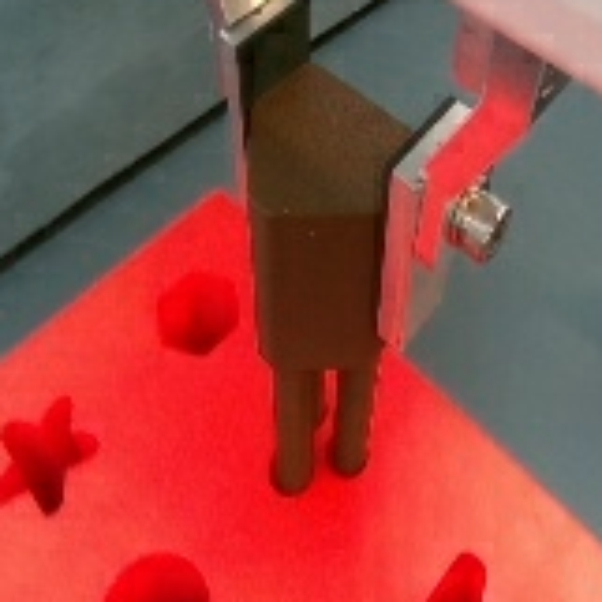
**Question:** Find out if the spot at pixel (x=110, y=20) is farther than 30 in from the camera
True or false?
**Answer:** false

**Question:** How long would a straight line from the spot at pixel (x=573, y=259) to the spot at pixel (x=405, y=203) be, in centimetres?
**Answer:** 24.5 cm

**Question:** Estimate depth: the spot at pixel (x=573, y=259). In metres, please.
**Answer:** 0.316 m

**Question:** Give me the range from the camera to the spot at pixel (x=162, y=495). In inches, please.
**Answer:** 7.6 in

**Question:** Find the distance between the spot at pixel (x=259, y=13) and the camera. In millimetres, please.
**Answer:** 132 mm

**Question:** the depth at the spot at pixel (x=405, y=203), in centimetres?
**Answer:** 10.7 cm

